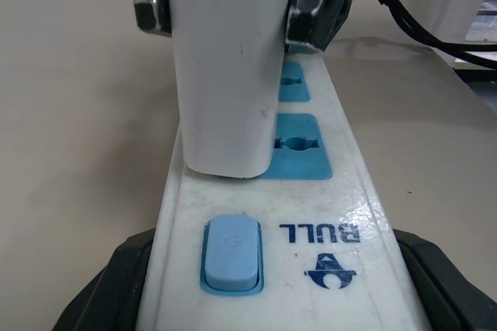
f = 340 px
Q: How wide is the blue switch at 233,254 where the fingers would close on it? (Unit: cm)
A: Around 1.3 cm across.
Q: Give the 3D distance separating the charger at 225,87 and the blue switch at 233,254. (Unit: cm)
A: I'd say 3.4 cm.
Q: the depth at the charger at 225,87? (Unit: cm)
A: Approximately 7.0 cm.
